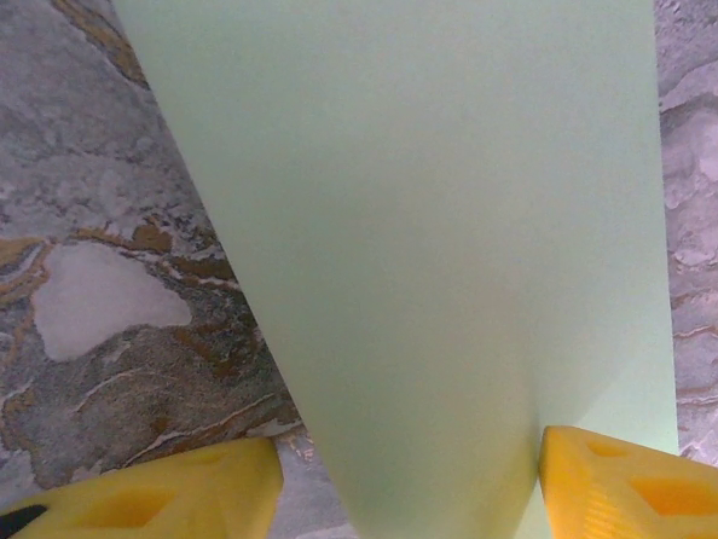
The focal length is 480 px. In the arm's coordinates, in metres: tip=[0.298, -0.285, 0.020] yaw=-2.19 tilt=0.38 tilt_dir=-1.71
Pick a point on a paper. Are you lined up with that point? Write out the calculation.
Paper: at (426, 163)
Going straight down, the gripper lands at: (399, 454)
Error right in the image ~ 0.004 m
Error up in the image ~ 0.055 m
Image right, in the arm's axes = (cos(yaw), sin(yaw)) = (cos(-2.19), sin(-2.19)) = (-0.580, -0.814)
Image up, in the arm's axes = (-sin(yaw), cos(yaw)) = (0.814, -0.580)
Move = error right * image right + error up * image up = 0.004 * (-0.580, -0.814) + 0.055 * (0.814, -0.580) = (0.042, -0.035) m
New position = tip + move = (0.298, -0.285) + (0.042, -0.035) = (0.340, -0.320) m
Distance to move = sqrt(0.042**2 + (-0.035)**2) = 0.055 m
Lined up (within 0.02 m)? 0.055 >= 0.02, so no
